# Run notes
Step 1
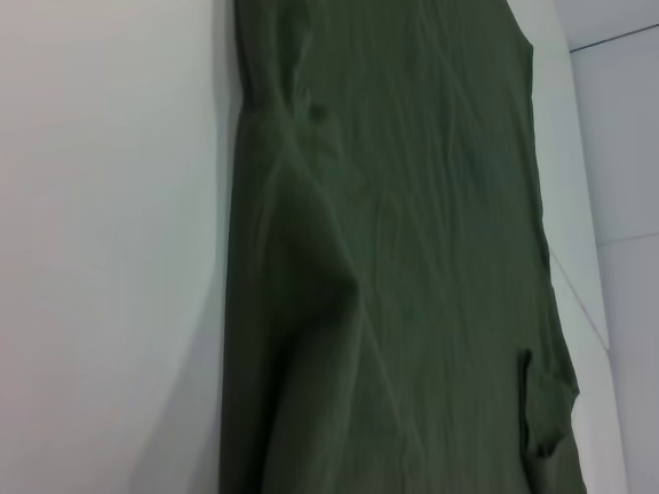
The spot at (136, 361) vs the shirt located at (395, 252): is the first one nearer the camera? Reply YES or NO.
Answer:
YES.
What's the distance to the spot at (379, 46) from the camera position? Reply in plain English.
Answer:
Roughly 14.6 inches from the viewpoint.
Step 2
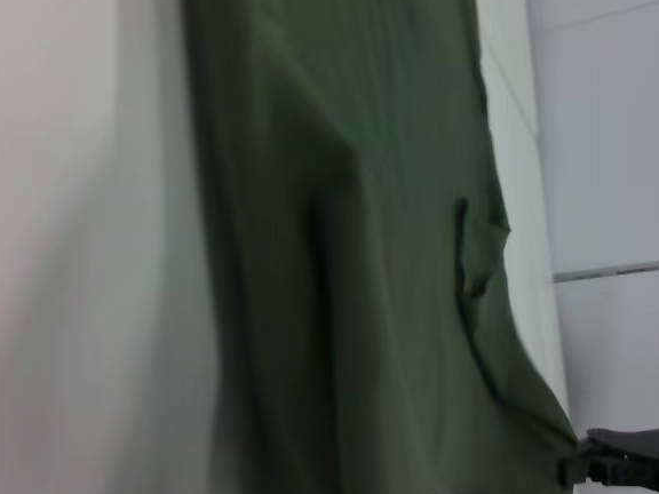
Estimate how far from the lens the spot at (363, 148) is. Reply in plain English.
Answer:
Its depth is about 14.5 inches.
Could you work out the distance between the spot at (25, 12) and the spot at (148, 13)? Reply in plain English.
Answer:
About 2.0 inches, straight-line.
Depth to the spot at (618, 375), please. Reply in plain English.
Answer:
36.3 inches, roughly.
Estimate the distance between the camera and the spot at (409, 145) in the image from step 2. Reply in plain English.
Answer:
Somewhere near 17.5 inches.
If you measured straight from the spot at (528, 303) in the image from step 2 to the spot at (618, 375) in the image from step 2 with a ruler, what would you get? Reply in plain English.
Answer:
About 9.6 inches apart.
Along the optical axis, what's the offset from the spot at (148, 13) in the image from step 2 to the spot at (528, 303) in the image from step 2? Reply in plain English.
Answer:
21.6 inches farther.
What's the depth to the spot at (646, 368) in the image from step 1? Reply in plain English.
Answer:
I'd estimate 37.9 inches.
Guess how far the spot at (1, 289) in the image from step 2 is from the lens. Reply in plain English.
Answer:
I'd estimate 6.2 inches.
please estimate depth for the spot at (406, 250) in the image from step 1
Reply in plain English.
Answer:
About 13.7 inches from the camera.
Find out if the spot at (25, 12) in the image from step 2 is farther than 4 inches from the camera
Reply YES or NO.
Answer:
YES.
